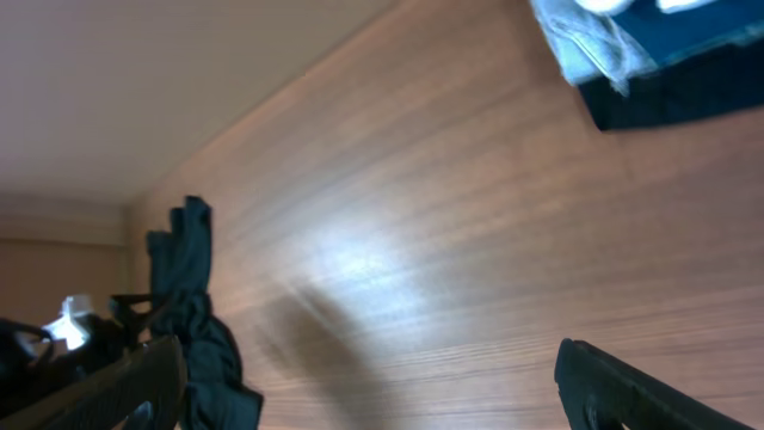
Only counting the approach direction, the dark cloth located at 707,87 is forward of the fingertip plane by 31 centimetres.
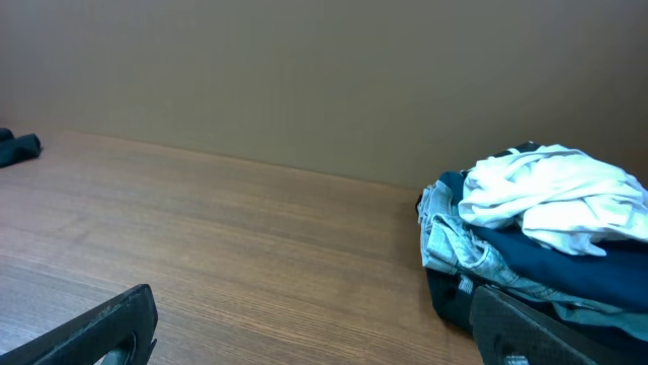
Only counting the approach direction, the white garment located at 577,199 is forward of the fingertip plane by 22 centimetres.
